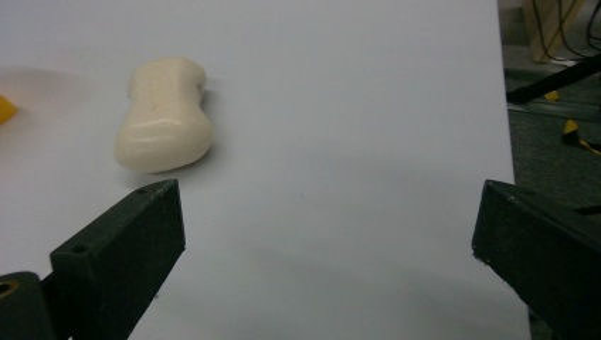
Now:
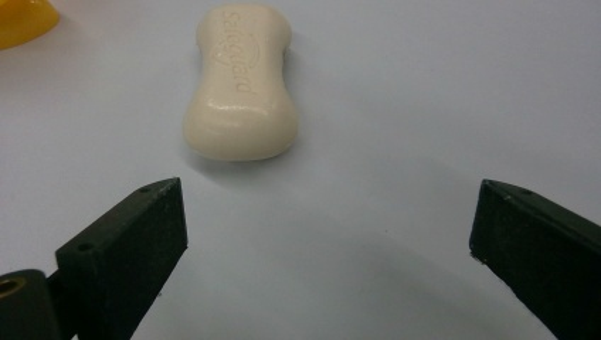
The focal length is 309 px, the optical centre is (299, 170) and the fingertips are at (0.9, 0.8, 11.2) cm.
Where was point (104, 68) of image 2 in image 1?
[54, 135]
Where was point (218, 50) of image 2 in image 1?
[140, 89]
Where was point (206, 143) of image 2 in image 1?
[132, 156]
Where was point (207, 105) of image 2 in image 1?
[131, 126]
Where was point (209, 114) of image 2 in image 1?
[132, 132]
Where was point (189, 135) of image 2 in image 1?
[119, 154]
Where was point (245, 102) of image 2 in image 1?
[160, 117]
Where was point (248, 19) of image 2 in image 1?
[164, 65]
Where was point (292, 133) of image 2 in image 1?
[206, 138]
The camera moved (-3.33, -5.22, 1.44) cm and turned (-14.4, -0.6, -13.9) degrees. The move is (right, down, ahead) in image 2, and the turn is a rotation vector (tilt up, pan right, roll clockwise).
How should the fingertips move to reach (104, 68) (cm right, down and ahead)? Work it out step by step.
In image 1: (54, 135)
Lens distortion: small
With the camera's turn undone = (54, 135) rotated by (14.4, 0.6, 13.9) degrees = (64, -11)
Disparity in y = -11 - 68 = -79 px
Pixels from centre = -11 - 170 = -181 px
Depth = (focal length * move down - pixels from centre * move ahead) / disparity = (309 * (-5.22) - (-181) * 1.44) / (-79) = (-1612.98 - (-260.64)) / (-79) = -1352.34 / (-79) = 17.1 cm
Right of the camera = (x - centre x) * depth / focal length = (104 - 299) * 17.1 / 309 = -10.8 cm
Down from the camera = (y - centre y) * depth / focal length = (68 - 170) * 17.1 / 309 = -5.6 cm
Offset = (right, down, depth) - fingertips = (-10.8, -5.6, 17.1) - (0.9, 0.8, 11.2) = (-11.7, -6.4, 5.9) cm
Would the fingertips close on that exact spot? no
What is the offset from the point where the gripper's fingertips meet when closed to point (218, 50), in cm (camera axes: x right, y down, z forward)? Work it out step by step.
In image 1: (140, 89)
Lens distortion: small
With the camera's turn undone = (140, 89) rotated by (14.4, 0.6, 13.9) degrees = (162, -42)
Disparity in y = -42 - 50 = -92 px
Pixels from centre = -42 - 170 = -212 px
Depth = (focal length * move down - pixels from centre * move ahead) / disparity = (309 * (-5.22) - (-212) * 1.44) / (-92) = (-1612.98 - (-305.28)) / (-92) = -1307.7 / (-92) = 14.2 cm
Right of the camera = (x - centre x) * depth / focal length = (218 - 299) * 14.2 / 309 = -3.7 cm
Down from the camera = (y - centre y) * depth / focal length = (50 - 170) * 14.2 / 309 = -5.5 cm
Offset = (right, down, depth) - fingertips = (-3.7, -5.5, 14.2) - (0.9, 0.8, 11.2) = (-4.6, -6.3, 3.0) cm
Would the fingertips close on that exact spot? no
